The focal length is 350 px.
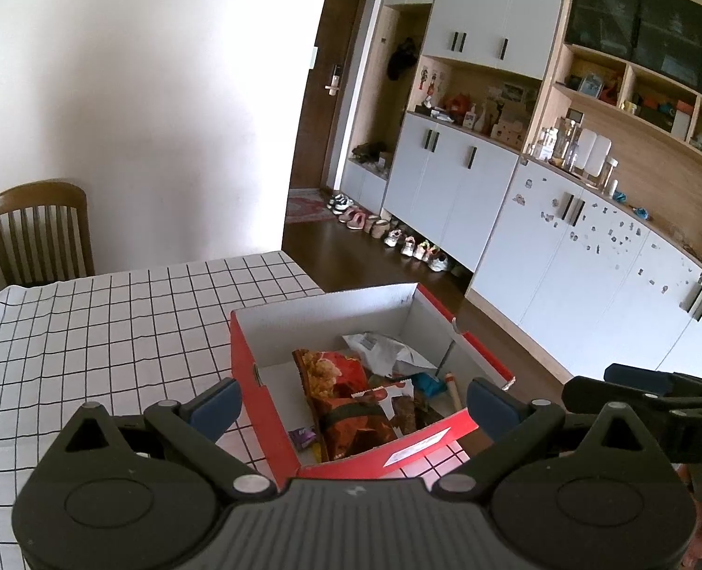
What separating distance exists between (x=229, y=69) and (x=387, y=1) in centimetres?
216.0

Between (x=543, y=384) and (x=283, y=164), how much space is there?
1.667 metres

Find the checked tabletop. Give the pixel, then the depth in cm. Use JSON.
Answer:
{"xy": [101, 322], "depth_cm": 44.7}

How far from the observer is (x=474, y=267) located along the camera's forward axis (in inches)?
82.44

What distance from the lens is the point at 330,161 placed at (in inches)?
122.52

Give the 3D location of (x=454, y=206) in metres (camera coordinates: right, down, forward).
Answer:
(0.659, -0.506, 2.132)

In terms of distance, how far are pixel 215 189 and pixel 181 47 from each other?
549 millimetres

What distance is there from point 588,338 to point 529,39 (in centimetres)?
166.5

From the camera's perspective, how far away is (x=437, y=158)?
217.7 cm

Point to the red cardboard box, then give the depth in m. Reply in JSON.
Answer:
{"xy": [265, 406], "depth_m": 0.310}

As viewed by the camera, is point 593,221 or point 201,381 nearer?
point 201,381

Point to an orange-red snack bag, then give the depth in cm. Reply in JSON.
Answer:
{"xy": [354, 406], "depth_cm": 31.3}

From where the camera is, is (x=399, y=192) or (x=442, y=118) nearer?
(x=442, y=118)

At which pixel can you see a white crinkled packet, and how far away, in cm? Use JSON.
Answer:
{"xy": [382, 353], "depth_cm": 47.1}

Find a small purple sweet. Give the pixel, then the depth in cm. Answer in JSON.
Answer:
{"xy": [303, 437], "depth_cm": 37.8}

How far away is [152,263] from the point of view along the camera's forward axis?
47.37 inches

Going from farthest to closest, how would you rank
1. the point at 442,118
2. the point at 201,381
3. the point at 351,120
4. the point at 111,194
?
the point at 351,120, the point at 442,118, the point at 111,194, the point at 201,381

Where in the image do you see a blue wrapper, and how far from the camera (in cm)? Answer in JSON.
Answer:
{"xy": [427, 383], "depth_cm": 44.2}

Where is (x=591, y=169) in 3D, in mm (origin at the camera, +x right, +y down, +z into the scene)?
(1345, -664, 1559)

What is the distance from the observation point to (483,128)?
7.067 ft

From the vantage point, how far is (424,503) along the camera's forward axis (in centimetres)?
5.3

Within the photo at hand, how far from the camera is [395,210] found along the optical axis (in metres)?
2.623

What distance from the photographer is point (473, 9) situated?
160.9cm
